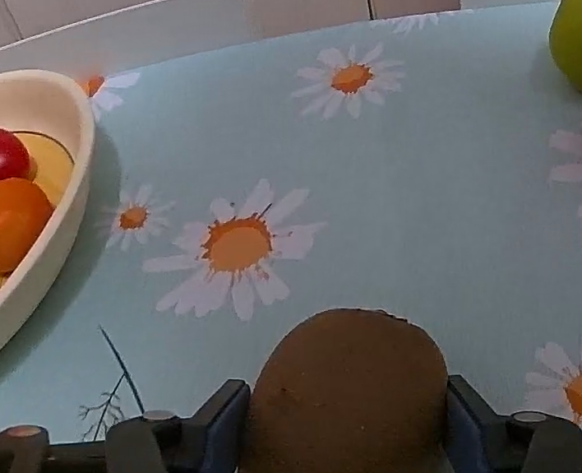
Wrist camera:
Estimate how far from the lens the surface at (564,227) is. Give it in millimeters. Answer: About 198 millimeters.
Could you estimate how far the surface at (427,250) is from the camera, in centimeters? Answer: About 20.5 centimeters.
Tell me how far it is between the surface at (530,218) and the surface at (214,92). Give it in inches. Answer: About 6.4 inches.
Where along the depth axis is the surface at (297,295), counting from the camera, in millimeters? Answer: About 204 millimeters.
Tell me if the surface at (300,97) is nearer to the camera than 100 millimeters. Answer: No.
